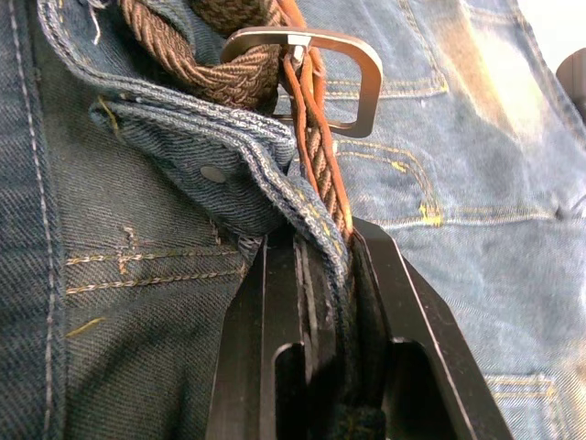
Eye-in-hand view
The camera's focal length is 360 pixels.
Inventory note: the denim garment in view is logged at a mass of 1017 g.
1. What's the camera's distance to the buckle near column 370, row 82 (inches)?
4.0
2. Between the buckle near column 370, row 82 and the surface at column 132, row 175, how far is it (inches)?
2.9
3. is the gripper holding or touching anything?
Yes, it has a fold of blue denim between its jaws, with part of the brown belt right there too.
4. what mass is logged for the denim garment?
The denim garment is logged at 1017 g.
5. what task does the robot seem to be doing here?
It seems to be handling a piece of denim clothing or the belt on it.
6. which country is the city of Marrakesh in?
Morocco
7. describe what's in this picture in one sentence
A close-up of blue denim clothing with a brown braided belt and a metal buckle, and black gripper jaws reaching in from the bottom.
